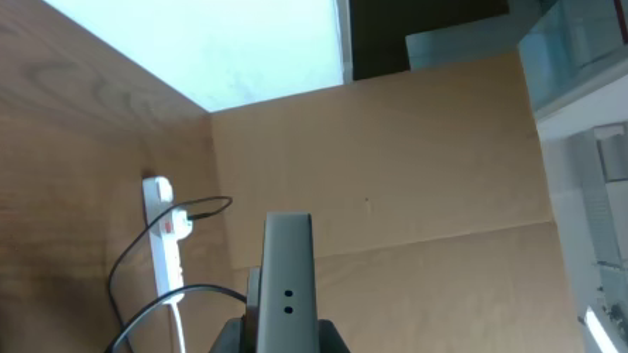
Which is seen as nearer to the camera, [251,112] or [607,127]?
[251,112]

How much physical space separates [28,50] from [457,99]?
0.91 meters

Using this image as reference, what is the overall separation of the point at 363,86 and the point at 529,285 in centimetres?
61.0

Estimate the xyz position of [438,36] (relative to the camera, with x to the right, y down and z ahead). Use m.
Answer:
(0.306, -0.348, 1.153)

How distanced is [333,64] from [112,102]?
51.5 cm

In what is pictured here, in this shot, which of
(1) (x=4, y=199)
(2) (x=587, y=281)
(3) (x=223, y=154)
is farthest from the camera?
(2) (x=587, y=281)

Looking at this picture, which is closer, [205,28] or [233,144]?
[205,28]

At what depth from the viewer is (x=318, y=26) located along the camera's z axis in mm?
822

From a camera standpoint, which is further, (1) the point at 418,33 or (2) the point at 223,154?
(2) the point at 223,154

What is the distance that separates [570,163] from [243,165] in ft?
9.83

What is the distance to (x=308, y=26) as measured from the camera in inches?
31.96

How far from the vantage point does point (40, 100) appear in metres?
0.52

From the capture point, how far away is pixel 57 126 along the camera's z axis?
0.55 m

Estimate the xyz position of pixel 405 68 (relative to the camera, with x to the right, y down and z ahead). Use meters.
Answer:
(0.225, -0.267, 1.148)

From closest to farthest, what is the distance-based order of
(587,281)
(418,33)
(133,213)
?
(133,213), (418,33), (587,281)

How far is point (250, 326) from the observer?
86mm

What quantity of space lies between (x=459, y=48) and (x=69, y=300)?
1009mm

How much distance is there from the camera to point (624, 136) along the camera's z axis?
3.01 metres

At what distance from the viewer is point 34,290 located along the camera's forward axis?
1.495 feet

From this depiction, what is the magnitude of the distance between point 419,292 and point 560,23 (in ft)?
9.69

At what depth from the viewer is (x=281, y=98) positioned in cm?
120.0

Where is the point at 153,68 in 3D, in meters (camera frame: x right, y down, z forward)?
(-0.305, -0.204, 0.855)

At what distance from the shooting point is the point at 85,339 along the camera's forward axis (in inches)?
20.79
